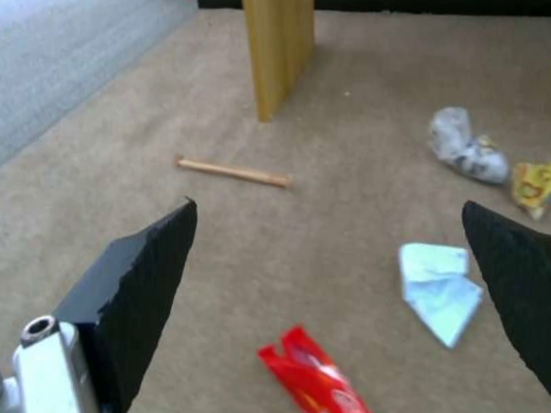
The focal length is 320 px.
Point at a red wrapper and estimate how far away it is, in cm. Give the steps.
Position in the image: (317, 388)
Edges: (298, 404), (340, 370)
Span in pixels = sqrt((340 - 298)^2 + (404 - 370)^2) = 54 px
Physical span ≈ 5.9 cm
Depth = focal length * physical span / span in pixels = 320 * 5.9 / 54 = 35.0 cm
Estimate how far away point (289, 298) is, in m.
0.47
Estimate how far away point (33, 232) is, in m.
0.61
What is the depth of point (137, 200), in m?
0.64
